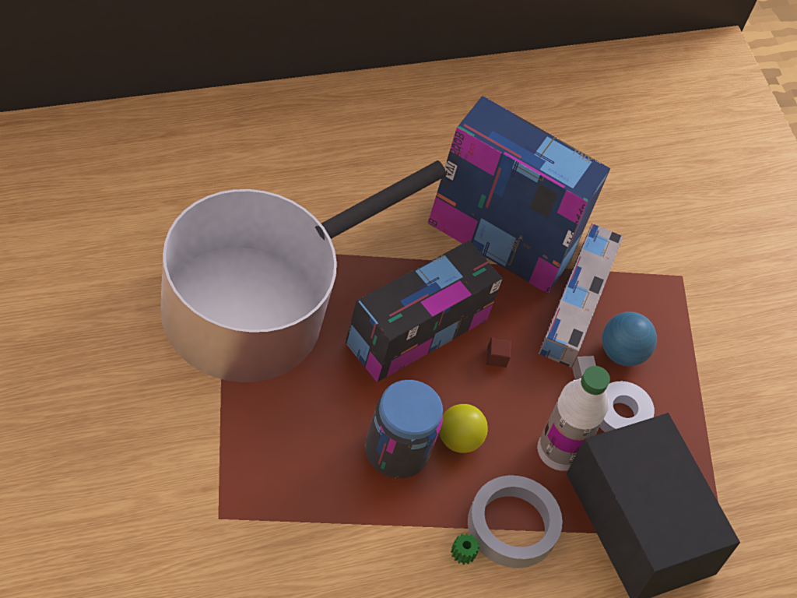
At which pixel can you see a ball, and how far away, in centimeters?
(463, 428), 198.7 centimeters

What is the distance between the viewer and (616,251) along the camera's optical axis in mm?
2184

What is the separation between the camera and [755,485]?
6.798ft

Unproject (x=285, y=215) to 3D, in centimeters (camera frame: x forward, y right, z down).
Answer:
(206.9, -13.5, -10.0)

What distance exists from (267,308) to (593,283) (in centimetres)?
40.6

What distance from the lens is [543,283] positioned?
2.166 m

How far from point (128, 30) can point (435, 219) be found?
448mm

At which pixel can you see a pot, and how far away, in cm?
[257, 277], 211.4 cm

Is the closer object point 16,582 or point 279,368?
point 16,582

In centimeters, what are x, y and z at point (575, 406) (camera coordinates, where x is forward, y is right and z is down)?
(193.8, 19.8, 12.1)

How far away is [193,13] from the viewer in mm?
2143

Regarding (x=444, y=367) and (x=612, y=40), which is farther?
(x=612, y=40)

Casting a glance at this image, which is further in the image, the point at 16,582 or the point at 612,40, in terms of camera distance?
the point at 612,40

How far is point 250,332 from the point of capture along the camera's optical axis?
1.939 meters

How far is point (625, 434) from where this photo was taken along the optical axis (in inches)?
77.85

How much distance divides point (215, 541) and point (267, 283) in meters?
0.351

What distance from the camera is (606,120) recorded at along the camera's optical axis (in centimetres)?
235.7

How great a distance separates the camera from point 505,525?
1985mm

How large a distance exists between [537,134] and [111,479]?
641mm
